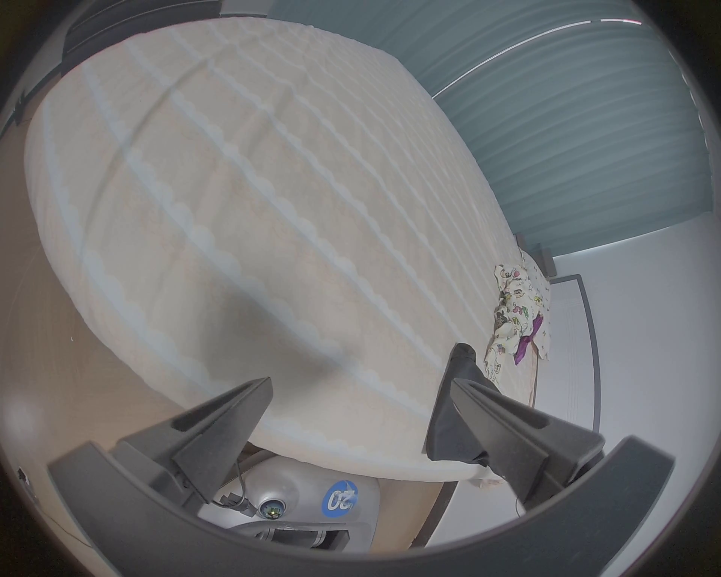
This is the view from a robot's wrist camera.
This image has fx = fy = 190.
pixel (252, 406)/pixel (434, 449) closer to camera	Pixel (252, 406)
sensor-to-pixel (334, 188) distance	20.9cm
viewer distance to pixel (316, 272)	17.8cm
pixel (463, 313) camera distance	35.6cm
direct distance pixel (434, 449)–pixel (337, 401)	17.8cm
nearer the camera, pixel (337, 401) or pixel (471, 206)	Pixel (337, 401)
